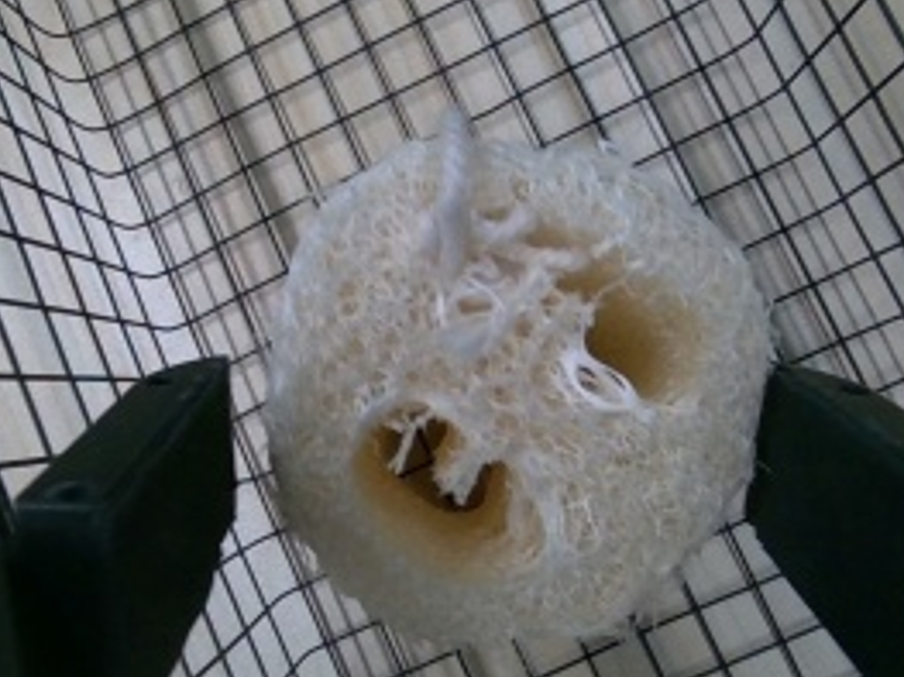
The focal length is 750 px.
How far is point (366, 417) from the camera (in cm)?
7.4
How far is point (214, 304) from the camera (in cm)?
17.6
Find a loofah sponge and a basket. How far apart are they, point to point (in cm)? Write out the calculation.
Loofah sponge: pixel (517, 359), depth ~ 7.7 cm
Basket: pixel (108, 97), depth ~ 18.2 cm
Difference across the image ~ 10.6 cm
Depth difference = 18.2 - 7.7 = 10.5 cm
Total distance = sqrt(difference across the image**2 + depth difference**2) = sqrt(10.6**2 + 10.5**2) = 14.9 cm
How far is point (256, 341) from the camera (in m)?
0.174
